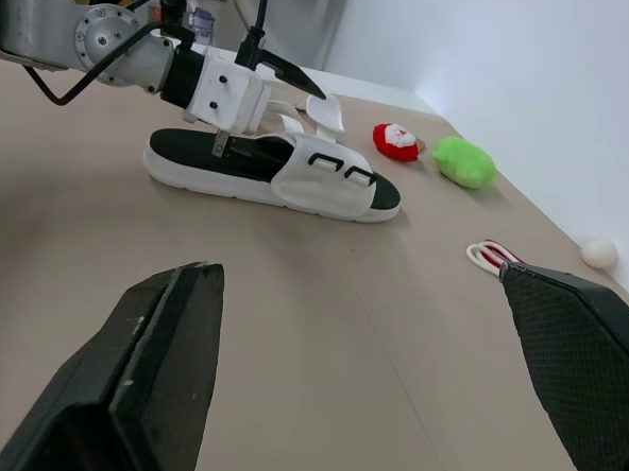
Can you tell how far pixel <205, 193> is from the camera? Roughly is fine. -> Approximately 0.39 meters.
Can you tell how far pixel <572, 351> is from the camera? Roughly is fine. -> Approximately 0.07 meters.
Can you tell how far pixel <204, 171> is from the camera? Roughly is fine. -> Approximately 0.38 meters.
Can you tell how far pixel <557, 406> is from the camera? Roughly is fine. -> Approximately 0.08 meters.
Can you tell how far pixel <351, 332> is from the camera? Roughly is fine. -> Approximately 0.32 meters.
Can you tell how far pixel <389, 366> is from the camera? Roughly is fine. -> Approximately 0.30 meters.
